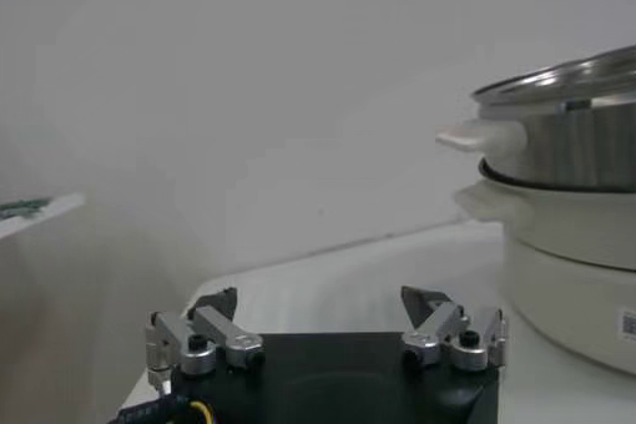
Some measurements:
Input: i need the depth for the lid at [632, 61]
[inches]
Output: 17.2 in
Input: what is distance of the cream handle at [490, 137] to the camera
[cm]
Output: 31.1 cm
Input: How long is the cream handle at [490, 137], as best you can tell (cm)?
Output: 7.7 cm
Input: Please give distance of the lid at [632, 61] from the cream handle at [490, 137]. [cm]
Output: 26.7 cm
